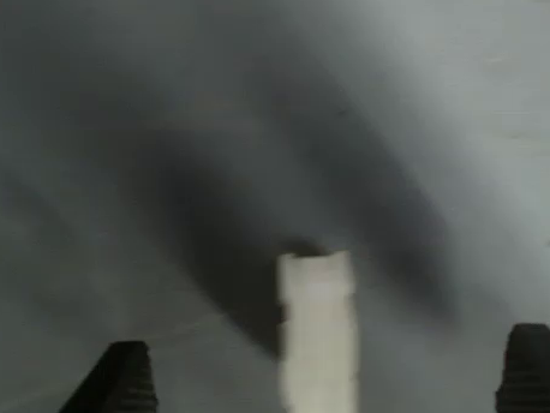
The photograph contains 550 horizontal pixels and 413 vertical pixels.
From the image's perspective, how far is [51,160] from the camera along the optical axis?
0.134 metres

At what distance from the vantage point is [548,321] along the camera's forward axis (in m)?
0.147

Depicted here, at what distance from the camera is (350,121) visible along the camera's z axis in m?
0.133

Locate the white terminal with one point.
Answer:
(318, 349)

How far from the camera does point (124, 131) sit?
13.2 centimetres

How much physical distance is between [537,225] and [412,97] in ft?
0.116

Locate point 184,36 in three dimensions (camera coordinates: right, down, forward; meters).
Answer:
(-0.016, -0.029, 0.126)

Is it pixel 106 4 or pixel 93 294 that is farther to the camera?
pixel 93 294

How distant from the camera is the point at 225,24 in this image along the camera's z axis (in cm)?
12.6

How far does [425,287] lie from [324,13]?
57 mm

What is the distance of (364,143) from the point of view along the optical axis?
134 mm

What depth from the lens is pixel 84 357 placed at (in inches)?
5.90

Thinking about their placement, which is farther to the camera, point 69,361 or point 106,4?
point 69,361

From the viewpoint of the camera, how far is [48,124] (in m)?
0.131

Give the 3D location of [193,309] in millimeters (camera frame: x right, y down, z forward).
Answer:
(-16, 20, 146)

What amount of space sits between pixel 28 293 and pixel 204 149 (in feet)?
0.149

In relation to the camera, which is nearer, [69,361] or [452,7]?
[452,7]

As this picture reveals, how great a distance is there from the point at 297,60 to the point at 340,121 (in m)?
0.014
